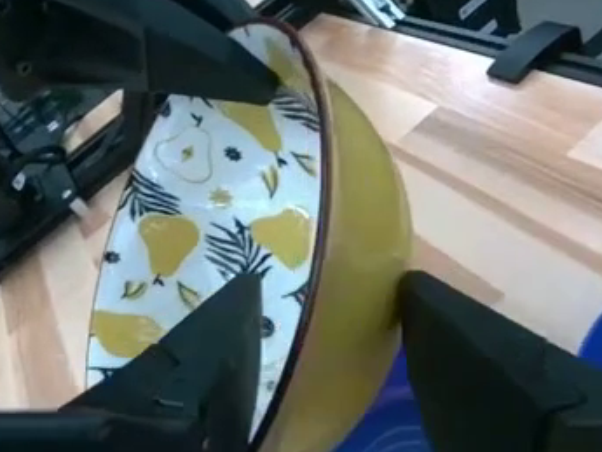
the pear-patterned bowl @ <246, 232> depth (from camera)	181 mm
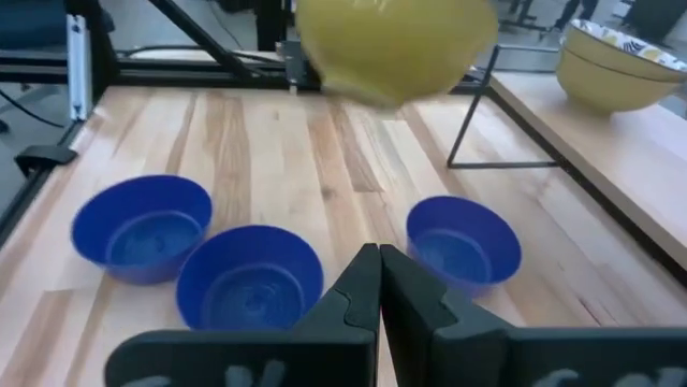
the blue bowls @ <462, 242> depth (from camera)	399 mm
